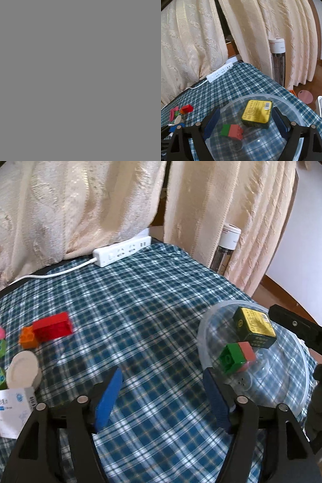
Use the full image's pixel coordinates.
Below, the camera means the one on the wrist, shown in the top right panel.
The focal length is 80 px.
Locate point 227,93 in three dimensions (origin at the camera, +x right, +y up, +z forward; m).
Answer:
(-0.055, -0.052, 0.298)

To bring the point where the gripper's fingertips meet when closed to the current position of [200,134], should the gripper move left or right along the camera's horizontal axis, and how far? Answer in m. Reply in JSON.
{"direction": "left", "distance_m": 0.050}

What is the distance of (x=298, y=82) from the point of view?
943mm

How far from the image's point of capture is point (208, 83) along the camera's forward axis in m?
0.437

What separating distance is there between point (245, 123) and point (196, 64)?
45.3 cm

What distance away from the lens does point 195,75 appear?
0.439 m

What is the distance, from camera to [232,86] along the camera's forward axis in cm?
32.9

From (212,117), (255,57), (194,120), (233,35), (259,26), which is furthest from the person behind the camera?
(255,57)

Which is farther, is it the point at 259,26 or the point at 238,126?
the point at 259,26

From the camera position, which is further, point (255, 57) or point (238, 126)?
point (255, 57)

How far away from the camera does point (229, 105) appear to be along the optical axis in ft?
0.683

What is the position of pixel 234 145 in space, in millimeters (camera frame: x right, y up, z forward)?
(-20, -154, 133)

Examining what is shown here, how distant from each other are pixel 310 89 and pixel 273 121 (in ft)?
4.132

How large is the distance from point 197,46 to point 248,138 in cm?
53.8

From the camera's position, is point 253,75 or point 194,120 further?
point 253,75

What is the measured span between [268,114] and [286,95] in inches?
4.02

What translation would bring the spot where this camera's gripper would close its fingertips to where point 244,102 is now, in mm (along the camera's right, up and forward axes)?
(-1, -17, 88)

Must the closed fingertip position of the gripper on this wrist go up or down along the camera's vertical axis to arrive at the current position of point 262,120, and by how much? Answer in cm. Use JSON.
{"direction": "down", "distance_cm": 3.3}

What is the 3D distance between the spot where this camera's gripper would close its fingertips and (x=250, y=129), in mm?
81

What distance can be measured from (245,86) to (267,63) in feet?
0.899

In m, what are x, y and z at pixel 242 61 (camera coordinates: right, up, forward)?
(0.009, 0.141, 0.557)

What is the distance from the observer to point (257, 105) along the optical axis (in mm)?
171

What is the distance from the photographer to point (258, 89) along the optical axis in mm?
261

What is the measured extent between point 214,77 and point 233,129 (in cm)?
35.3

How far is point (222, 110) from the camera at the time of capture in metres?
0.200

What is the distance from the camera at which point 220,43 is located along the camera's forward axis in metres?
0.374

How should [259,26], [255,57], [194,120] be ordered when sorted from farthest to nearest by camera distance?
1. [255,57]
2. [259,26]
3. [194,120]
